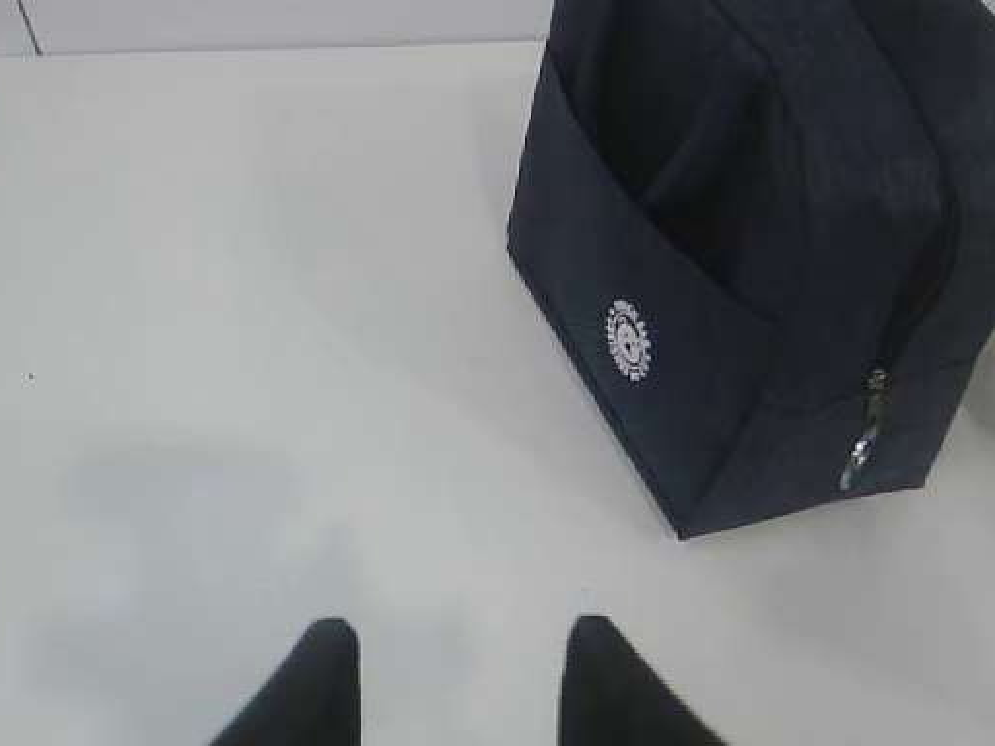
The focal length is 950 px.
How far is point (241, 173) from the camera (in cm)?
56.7
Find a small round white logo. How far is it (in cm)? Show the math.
Position in the image: (628, 339)
Edges: (616, 302), (642, 380)
Apparent size = √((642 − 616)² + (380 − 302)²) = 82 px
True size ≈ 3.4 cm
Depth = focal length × true size / apparent size = 950 × 3.4 / 82 = 39.4 cm
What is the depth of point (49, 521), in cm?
41.6
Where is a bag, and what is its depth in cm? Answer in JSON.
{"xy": [784, 203], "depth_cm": 30.3}
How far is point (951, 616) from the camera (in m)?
0.38
